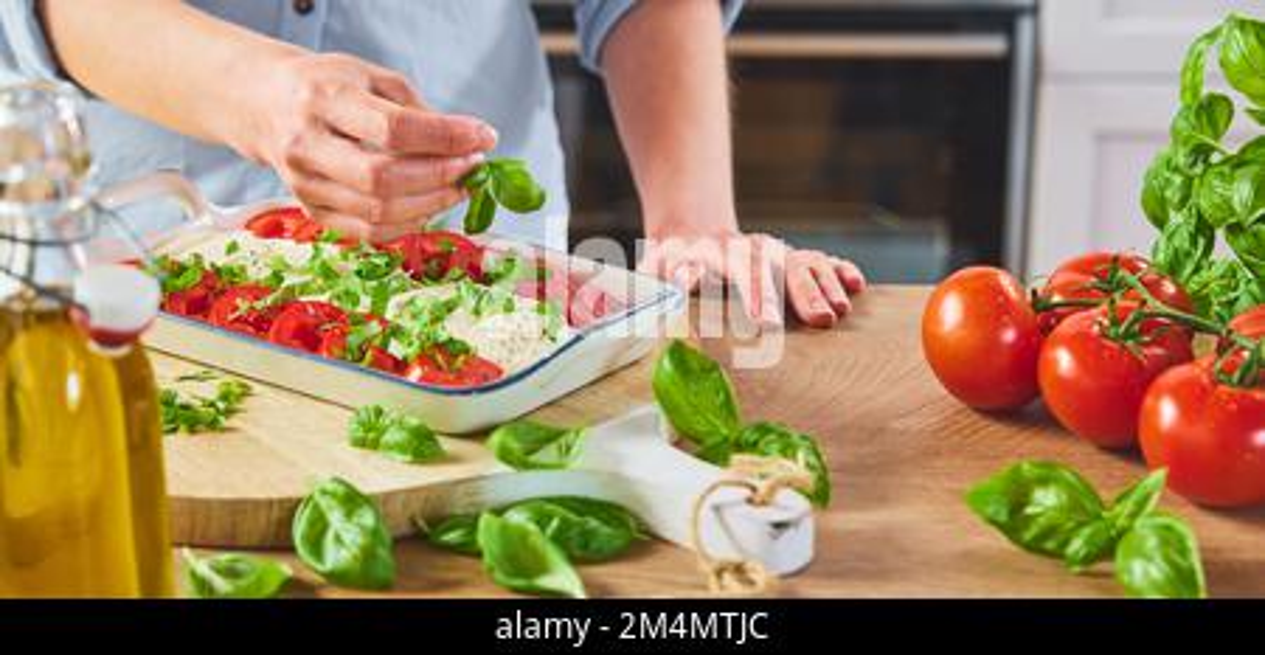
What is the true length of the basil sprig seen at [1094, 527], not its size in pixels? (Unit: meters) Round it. 0.1 m or so.
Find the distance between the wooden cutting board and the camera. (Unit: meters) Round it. The camera is 1.5 m from the wooden cutting board.
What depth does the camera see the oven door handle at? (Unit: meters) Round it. Close to 2.8 m.
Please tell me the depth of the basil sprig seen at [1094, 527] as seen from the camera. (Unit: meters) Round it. 1.4 m.
